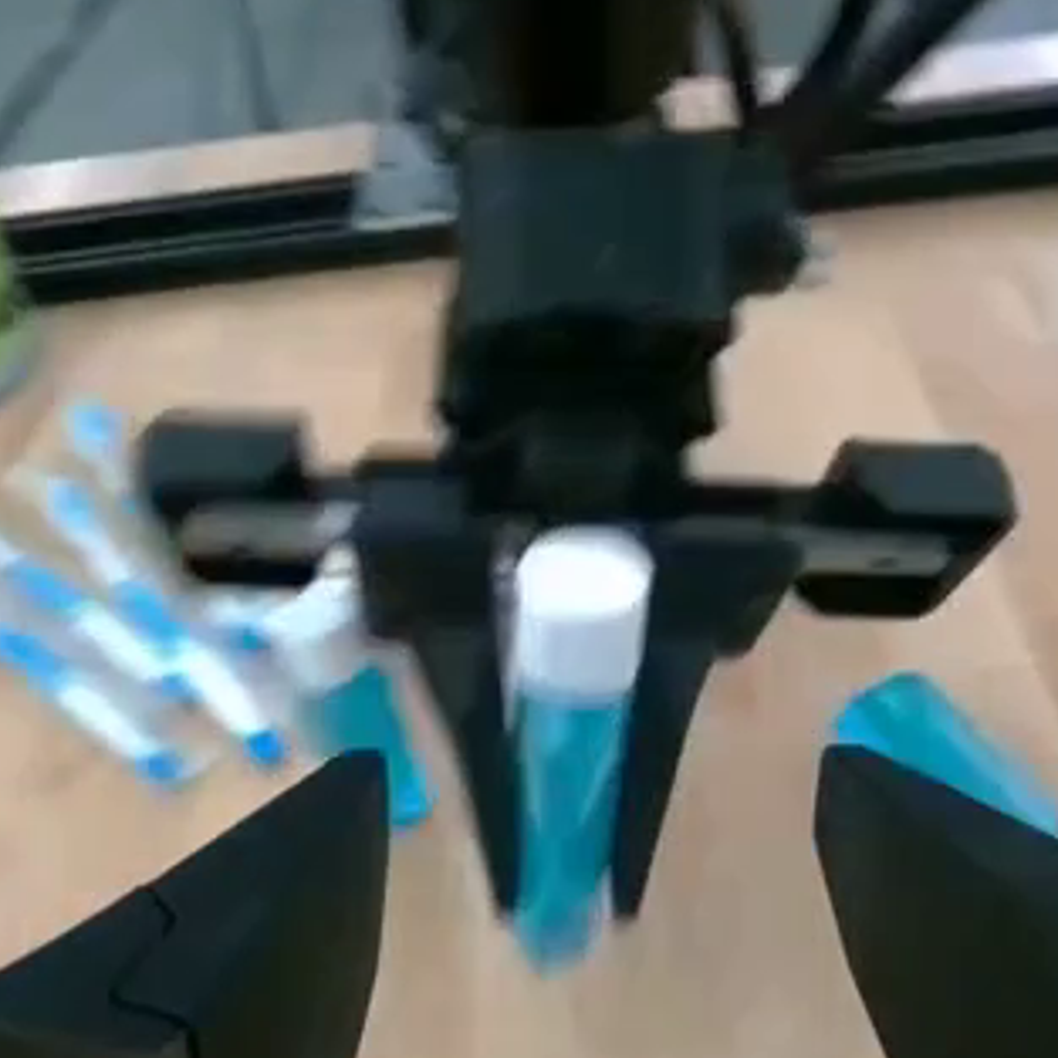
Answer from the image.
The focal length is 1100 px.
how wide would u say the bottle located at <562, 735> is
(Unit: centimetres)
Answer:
About 1.9 centimetres
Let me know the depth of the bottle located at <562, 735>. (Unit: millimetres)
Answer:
About 191 millimetres
